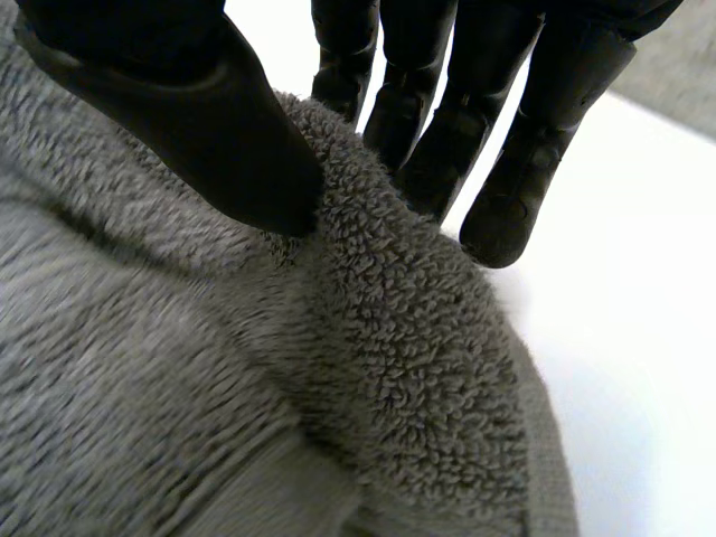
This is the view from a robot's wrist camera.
Determine the distance from the surface at column 307, row 81 to the surface at column 621, row 106.
=> 0.34 m
Could you tell me how far apart the surface at column 619, row 84 and the surface at column 688, row 132 really are?
=> 0.09 m
How far off is the surface at column 613, row 111 from the surface at column 681, row 63?
=> 0.08 m
Could you estimate how far the surface at column 668, row 144 is from the camera?
=> 0.44 m
Range to the surface at column 688, row 132?
=> 0.46 m
How far away does the surface at column 619, row 84 sit from the point where this was shot?
=> 0.50 m
depth from camera for the surface at column 681, row 63
=> 0.46 m
